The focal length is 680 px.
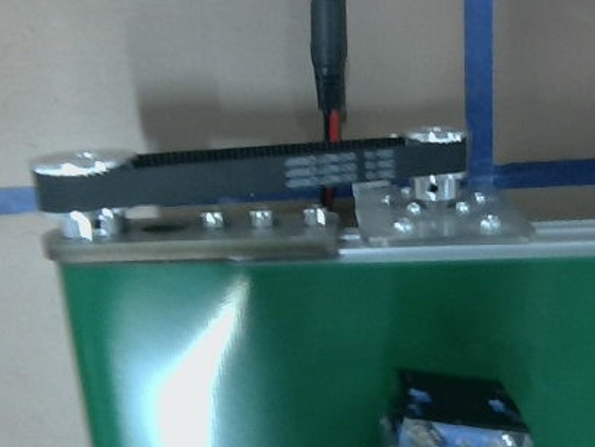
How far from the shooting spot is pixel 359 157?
0.200 metres

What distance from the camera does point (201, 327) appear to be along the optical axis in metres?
0.194

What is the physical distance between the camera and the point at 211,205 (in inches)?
7.75

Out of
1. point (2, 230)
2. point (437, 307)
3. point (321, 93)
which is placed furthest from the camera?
point (2, 230)

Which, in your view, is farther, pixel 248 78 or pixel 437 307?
pixel 248 78

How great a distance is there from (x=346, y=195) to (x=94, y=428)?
0.346 ft

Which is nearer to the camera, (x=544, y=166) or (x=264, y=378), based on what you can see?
(x=264, y=378)

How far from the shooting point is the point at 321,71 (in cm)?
23.5

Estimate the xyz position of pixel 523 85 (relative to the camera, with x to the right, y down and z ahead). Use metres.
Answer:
(0.081, -0.050, 0.239)

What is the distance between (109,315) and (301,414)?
0.201 ft

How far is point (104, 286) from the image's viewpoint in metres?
0.193

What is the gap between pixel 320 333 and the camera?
0.192 meters

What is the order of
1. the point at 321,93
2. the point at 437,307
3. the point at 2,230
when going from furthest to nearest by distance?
1. the point at 2,230
2. the point at 321,93
3. the point at 437,307

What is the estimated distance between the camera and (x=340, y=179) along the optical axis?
0.200 m

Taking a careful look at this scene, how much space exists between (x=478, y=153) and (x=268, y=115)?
78 millimetres

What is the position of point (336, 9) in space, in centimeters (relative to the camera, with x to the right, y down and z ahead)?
(1.3, -7.2, 23.1)

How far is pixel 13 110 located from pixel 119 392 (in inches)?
4.52

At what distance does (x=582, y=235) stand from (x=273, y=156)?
9.1 centimetres

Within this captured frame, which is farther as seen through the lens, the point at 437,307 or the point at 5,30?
the point at 5,30

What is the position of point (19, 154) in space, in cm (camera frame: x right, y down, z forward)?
(-10.0, -2.5, 25.9)

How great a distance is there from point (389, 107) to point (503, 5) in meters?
0.053

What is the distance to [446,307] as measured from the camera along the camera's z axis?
187 millimetres

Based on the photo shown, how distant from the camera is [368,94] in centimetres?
24.3
